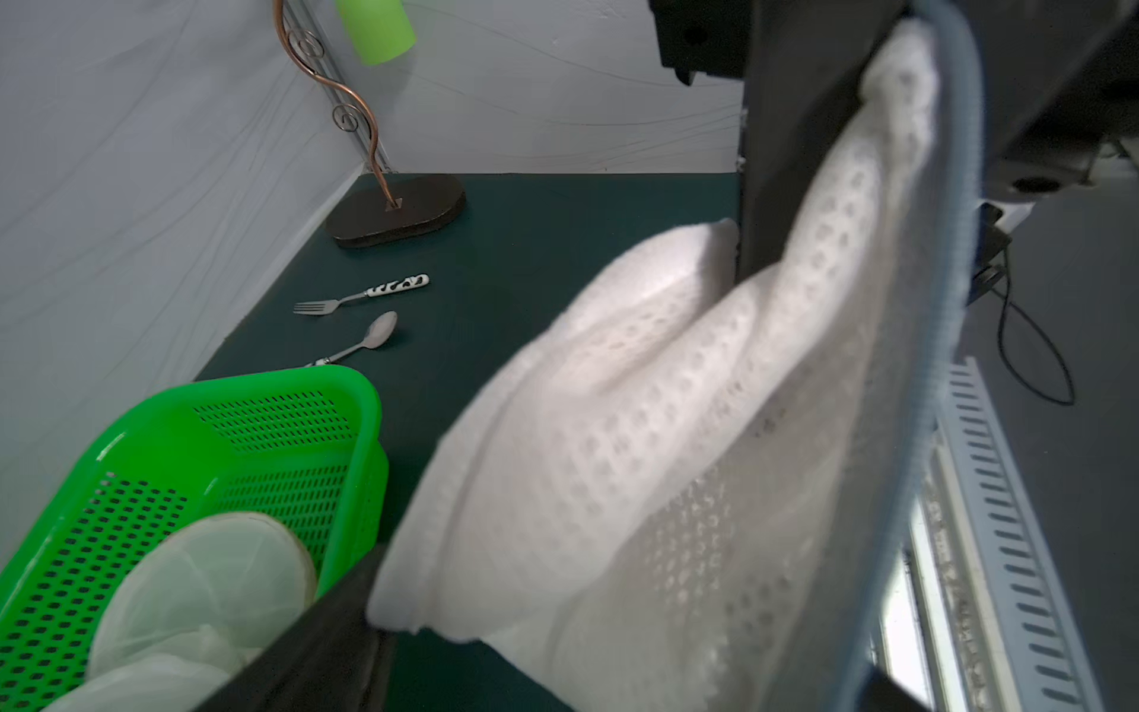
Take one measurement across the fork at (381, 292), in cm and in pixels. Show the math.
Actual size: about 19.0 cm
Endpoints: (294, 313), (429, 281)
Size in the image = sqrt((429 - 294)^2 + (313 - 281)^2) = 139 px
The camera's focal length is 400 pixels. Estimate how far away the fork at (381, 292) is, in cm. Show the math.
Depth = focal length * actual size / size in the image = 400 * 19.0 / 139 = 54.7 cm
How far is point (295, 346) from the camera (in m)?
0.51
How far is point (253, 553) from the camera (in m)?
0.34
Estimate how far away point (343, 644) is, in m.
0.07
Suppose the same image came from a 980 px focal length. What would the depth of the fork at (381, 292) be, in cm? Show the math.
Depth = focal length * actual size / size in the image = 980 * 19.0 / 139 = 134.0 cm
